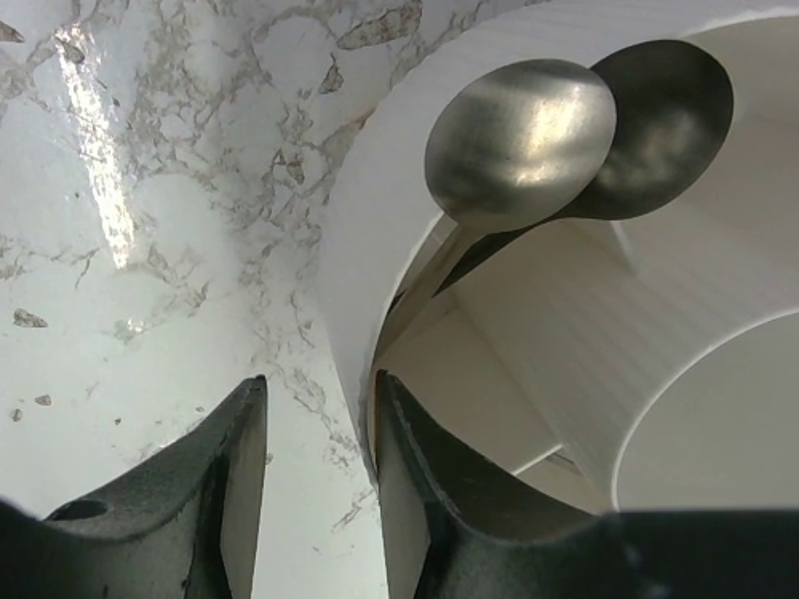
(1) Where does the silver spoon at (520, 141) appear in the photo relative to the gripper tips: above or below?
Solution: Above.
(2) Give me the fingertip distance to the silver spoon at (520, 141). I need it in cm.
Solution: About 7.1 cm.
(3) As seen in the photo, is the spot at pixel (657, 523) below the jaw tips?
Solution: Yes.
